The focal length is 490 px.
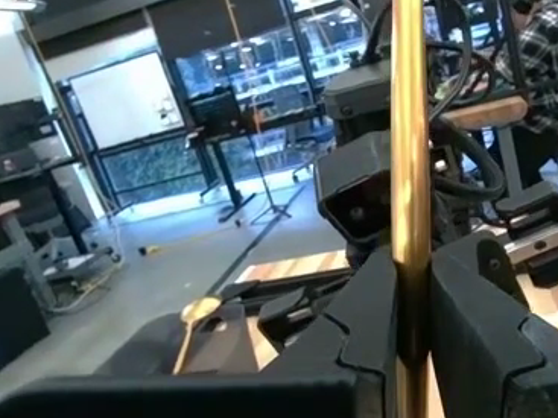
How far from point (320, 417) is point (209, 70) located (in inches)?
185.11

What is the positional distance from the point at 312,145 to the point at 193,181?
123.0 cm

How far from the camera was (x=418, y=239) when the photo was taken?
0.099 meters

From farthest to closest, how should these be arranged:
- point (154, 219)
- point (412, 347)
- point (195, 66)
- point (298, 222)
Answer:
point (154, 219) > point (195, 66) > point (298, 222) > point (412, 347)

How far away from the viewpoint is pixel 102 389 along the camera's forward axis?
3.8 cm

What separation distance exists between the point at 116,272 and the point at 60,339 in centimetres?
92.4

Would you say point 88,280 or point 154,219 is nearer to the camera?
point 88,280

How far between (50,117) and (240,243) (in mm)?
1810

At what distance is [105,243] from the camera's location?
14.646 feet

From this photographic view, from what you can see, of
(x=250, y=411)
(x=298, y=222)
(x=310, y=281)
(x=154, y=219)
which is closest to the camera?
(x=250, y=411)

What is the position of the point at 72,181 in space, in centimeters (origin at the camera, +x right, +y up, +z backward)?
(-173.1, 24.1, -456.3)

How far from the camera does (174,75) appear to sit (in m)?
4.618

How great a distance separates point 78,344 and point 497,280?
3112mm

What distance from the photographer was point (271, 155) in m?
4.439

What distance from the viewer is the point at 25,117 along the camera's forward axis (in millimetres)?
3981

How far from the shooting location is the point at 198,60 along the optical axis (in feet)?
14.869

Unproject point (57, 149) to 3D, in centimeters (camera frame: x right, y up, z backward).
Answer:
(-168.9, 46.7, -415.1)

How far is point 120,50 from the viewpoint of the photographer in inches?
186.53

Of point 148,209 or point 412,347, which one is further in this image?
point 148,209

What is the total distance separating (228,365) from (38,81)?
4.973 metres

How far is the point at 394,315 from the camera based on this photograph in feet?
0.258

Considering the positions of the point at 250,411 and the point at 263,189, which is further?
the point at 263,189

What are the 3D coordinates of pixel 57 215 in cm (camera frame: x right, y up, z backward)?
(-170.4, -4.1, -421.2)
